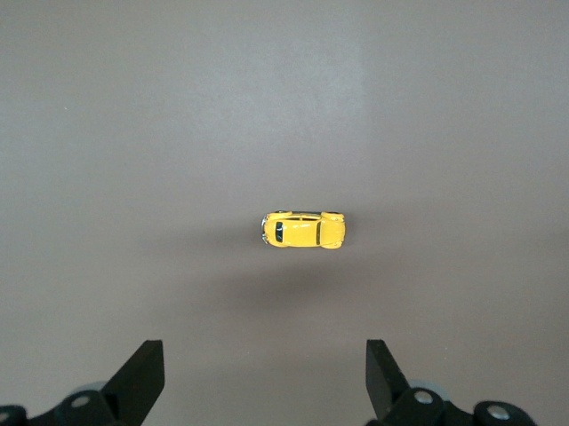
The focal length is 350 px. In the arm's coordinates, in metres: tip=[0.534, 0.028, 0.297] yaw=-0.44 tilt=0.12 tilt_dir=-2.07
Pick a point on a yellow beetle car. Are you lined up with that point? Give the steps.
Yellow beetle car: pixel (283, 228)
Going straight down, the gripper lands at: (280, 220)
Offset right in the picture ~ 0.003 m
Offset up in the picture ~ -0.009 m
Picture right, in the arm's axes = (cos(yaw), sin(yaw)) = (cos(-0.44), sin(-0.44)) = (0.905, -0.426)
Picture up, in the arm's axes = (-sin(yaw), cos(yaw)) = (0.426, 0.905)
Move = offset right * picture right + offset up * picture up = 0.003 * (0.905, -0.426) + (-0.009) * (0.426, 0.905) = (-0.001, -0.009) m
Goal = tip + move = (0.534, 0.028) + (-0.001, -0.009) = (0.533, 0.019) m
Distance to move = sqrt((-0.001)**2 + (-0.009)**2) = 0.009 m
Lined up (within 0.02 m)? 0.009 < 0.02, so yes
